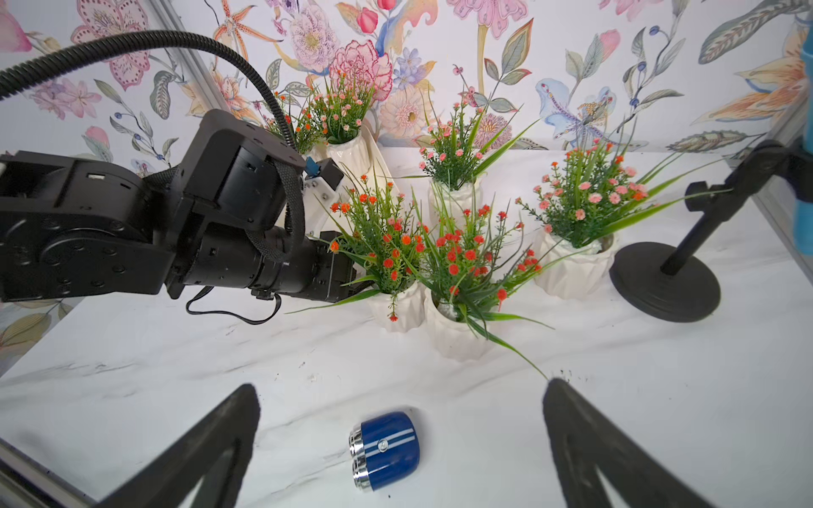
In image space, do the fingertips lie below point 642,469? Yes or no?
no
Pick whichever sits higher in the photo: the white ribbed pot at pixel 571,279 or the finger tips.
the white ribbed pot at pixel 571,279
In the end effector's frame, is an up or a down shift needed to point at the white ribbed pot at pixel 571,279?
down
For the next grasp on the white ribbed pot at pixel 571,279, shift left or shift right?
right
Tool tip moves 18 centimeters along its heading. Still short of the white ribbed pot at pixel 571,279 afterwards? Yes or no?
yes
